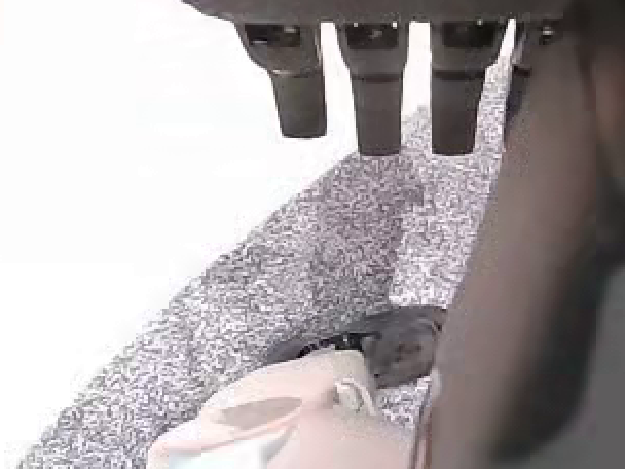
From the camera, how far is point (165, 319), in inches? Point (165, 319) sits about 24.8 in away.
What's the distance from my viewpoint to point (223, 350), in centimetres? Approximately 62.2 cm.
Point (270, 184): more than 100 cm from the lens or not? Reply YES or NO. NO
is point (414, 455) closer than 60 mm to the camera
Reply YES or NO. NO
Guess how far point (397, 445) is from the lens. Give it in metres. It's roughly 0.211 m from the lens.
